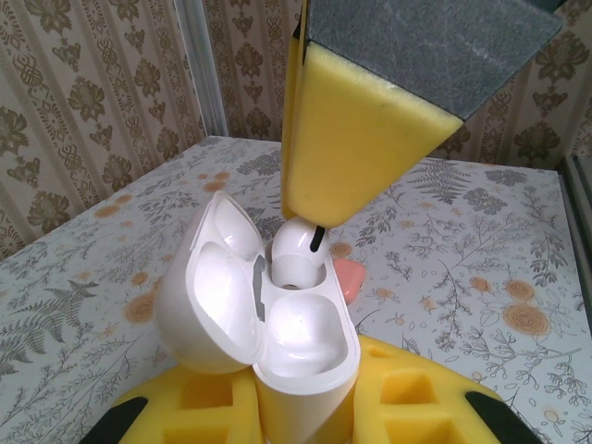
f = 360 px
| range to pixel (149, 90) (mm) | 711 |
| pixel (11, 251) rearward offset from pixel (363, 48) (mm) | 462 |
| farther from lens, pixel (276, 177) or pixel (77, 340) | pixel (276, 177) |
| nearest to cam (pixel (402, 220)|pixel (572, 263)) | pixel (572, 263) |
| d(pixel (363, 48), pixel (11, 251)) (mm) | 642 |
